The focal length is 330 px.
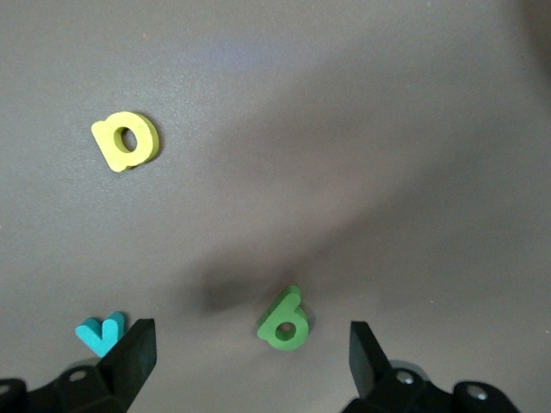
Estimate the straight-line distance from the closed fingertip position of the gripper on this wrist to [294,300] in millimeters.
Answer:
24

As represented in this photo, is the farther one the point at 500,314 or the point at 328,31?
the point at 500,314

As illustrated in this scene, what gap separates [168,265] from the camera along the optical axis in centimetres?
17.3

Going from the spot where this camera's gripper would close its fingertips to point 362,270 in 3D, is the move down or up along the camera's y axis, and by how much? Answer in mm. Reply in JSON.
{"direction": "up", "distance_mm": 27}

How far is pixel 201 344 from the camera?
7.26 inches

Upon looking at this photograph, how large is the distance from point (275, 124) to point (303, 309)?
98 millimetres

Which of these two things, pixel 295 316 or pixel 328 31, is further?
pixel 295 316

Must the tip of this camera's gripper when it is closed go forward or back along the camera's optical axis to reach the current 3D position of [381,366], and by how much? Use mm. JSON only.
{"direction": "back", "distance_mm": 50}

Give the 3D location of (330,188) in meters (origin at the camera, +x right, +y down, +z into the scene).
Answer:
(0.026, -0.009, 0.164)

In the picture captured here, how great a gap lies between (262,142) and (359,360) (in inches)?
4.07

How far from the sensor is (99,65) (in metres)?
0.151

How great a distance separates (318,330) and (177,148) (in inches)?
4.76

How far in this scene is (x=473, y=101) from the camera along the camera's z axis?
15.4cm

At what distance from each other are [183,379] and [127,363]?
3.13 inches

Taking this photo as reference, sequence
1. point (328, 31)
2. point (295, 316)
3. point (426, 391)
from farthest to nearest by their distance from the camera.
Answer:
1. point (295, 316)
2. point (328, 31)
3. point (426, 391)

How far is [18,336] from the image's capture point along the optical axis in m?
0.183

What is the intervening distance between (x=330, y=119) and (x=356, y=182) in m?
0.033

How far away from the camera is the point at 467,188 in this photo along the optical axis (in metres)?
0.163

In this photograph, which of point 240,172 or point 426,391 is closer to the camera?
point 426,391

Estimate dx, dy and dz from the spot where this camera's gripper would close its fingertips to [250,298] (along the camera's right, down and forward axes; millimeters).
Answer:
(-4, -11, 14)

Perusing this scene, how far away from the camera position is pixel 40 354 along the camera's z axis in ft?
0.610

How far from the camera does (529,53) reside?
14.9 centimetres

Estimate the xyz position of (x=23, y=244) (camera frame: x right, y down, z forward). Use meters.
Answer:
(-0.132, 0.019, 0.171)

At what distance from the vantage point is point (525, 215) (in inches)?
6.56

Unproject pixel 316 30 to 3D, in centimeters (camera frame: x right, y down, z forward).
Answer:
(1.7, -7.9, 14.7)

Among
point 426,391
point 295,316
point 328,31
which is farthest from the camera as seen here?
point 295,316

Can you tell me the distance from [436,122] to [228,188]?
104 mm
